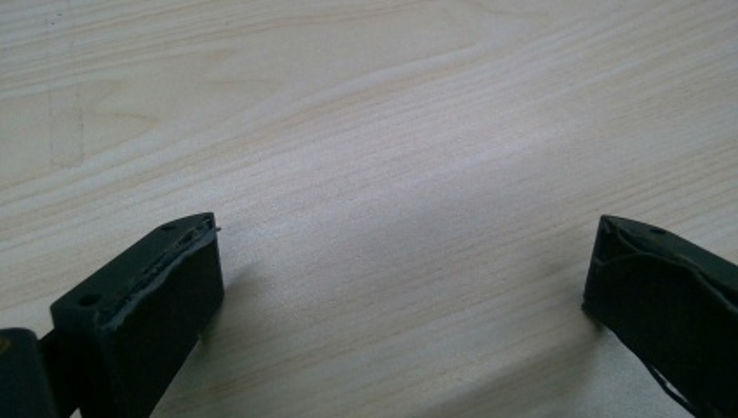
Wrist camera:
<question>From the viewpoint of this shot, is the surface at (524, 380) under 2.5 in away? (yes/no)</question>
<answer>No</answer>
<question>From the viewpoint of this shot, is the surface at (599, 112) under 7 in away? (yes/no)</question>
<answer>Yes</answer>
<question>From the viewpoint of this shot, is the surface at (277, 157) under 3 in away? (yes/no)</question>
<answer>No</answer>
